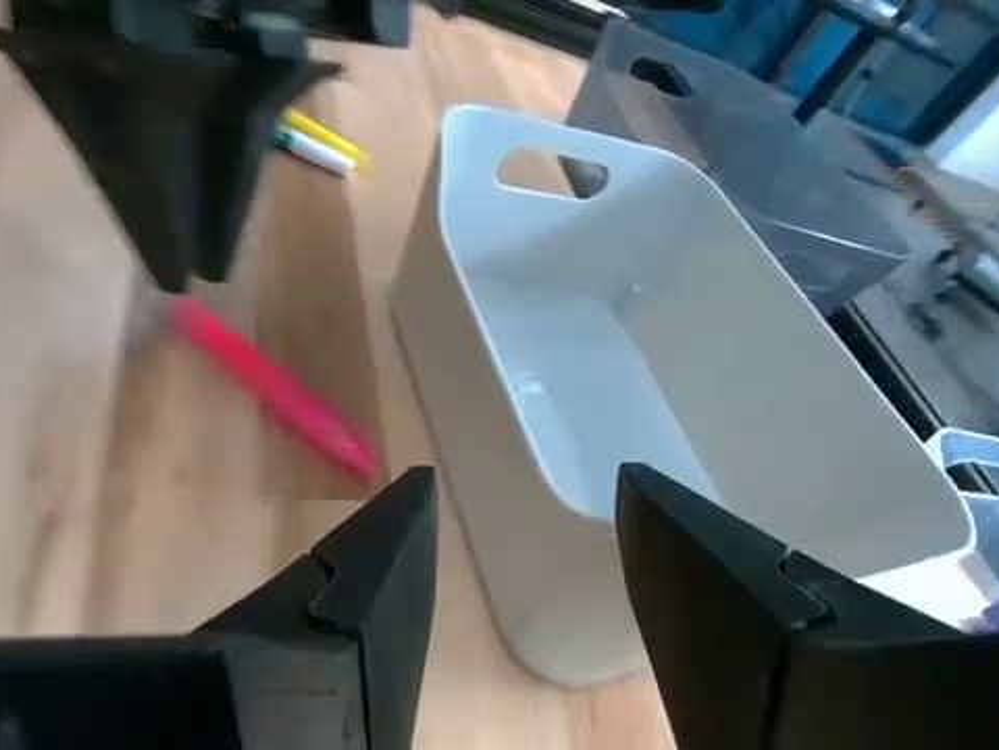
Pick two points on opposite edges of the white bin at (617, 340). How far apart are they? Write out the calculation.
Physical span ≈ 15.4 cm
Opposite edges: (431, 430), (801, 296)
Apparent span = √((801 - 431)² + (430 - 296)²) = 394 px
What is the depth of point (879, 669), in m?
0.047
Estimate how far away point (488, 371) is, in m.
0.205
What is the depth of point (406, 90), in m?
0.420
